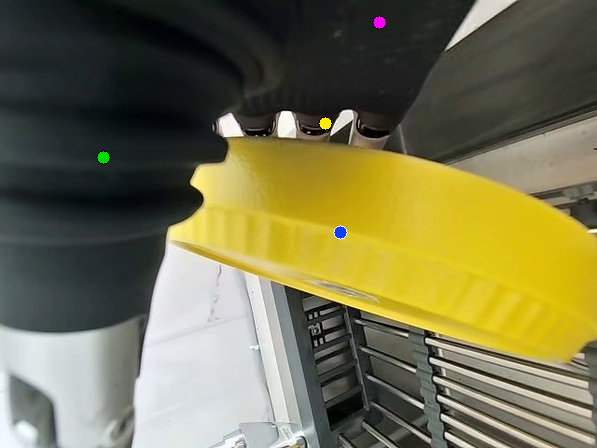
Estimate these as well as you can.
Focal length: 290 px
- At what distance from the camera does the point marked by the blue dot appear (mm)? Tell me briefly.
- Approximately 76 millimetres.
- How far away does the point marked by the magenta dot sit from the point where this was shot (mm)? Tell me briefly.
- Maybe 52 millimetres.
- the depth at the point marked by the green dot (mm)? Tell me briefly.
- Somewhere near 45 millimetres.
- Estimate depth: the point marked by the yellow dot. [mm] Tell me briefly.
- Around 99 millimetres.
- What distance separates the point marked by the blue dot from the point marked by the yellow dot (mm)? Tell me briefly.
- About 44 millimetres, straight-line.
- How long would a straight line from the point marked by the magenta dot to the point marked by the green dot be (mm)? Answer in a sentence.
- They're about 52 millimetres apart.
